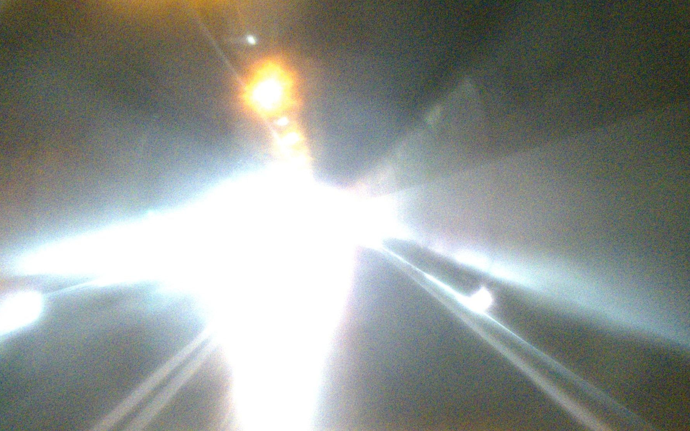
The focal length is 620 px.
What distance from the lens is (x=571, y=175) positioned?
1012 cm

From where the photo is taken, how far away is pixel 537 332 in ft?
24.4

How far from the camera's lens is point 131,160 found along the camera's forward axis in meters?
20.5

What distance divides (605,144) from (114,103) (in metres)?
13.8

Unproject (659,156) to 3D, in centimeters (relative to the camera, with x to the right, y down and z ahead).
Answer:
(356, -64, 702)

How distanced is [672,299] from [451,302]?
14.5 feet

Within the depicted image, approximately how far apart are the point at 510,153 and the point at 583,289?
4.77m

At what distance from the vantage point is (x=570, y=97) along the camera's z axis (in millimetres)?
9666

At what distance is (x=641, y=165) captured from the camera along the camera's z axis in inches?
301

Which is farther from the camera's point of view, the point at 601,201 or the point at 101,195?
the point at 101,195

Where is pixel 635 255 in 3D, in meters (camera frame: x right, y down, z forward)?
(3.63, 0.48, 7.75)

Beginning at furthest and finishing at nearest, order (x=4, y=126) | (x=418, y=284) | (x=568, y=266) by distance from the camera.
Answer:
(x=418, y=284) → (x=4, y=126) → (x=568, y=266)

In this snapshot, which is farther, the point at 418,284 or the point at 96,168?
the point at 96,168

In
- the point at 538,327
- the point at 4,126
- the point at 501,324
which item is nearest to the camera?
the point at 538,327

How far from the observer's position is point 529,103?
11798 millimetres

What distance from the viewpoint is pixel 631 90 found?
7778mm

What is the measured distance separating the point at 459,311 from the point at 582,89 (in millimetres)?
3729

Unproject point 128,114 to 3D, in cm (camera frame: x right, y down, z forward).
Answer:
(-639, -286, 1849)

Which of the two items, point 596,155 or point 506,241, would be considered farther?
point 506,241

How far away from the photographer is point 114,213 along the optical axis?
19473 mm

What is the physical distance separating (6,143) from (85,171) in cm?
393

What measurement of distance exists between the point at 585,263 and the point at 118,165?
48.2 ft

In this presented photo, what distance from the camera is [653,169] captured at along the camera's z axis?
7.41 meters
